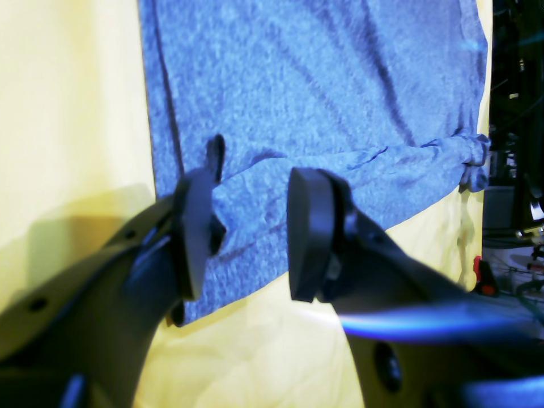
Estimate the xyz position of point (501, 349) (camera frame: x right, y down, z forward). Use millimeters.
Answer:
(37, 24, 51)

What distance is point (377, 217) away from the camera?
0.298m

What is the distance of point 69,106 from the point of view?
114 millimetres

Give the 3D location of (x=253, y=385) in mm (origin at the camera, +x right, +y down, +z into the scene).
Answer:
(-12, 110, 186)

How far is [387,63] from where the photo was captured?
29.3 cm

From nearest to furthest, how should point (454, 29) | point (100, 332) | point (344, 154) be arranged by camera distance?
point (100, 332) < point (344, 154) < point (454, 29)

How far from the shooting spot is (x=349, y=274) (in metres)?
0.086

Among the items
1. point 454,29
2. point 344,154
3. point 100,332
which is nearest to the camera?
point 100,332

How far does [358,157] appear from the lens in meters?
0.266

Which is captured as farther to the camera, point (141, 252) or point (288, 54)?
point (288, 54)

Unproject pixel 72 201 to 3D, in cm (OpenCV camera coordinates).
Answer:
(-7.7, -0.1, 11.5)

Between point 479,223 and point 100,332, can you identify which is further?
point 479,223

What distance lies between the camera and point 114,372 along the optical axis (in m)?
0.066

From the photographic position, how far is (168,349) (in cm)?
14.4

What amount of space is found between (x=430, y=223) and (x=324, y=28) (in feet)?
0.969

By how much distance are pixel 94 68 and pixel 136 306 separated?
98 millimetres

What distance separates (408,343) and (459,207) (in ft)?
1.737

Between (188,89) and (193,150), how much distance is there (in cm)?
2.9

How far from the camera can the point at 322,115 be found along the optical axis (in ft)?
0.754

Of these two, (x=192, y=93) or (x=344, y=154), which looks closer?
(x=192, y=93)

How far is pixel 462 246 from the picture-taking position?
0.536 m

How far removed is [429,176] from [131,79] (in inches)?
14.37

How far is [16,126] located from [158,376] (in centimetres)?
11.9
